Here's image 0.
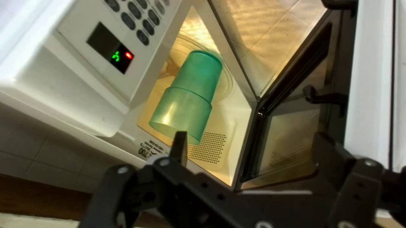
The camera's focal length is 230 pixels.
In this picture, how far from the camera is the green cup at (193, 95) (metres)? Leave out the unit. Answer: 0.345
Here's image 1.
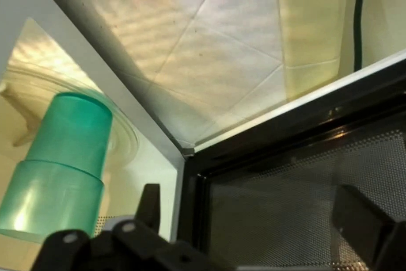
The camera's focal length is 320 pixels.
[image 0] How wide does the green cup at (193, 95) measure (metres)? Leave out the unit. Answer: 0.071
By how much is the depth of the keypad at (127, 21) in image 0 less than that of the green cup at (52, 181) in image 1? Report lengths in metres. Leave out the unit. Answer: 0.095
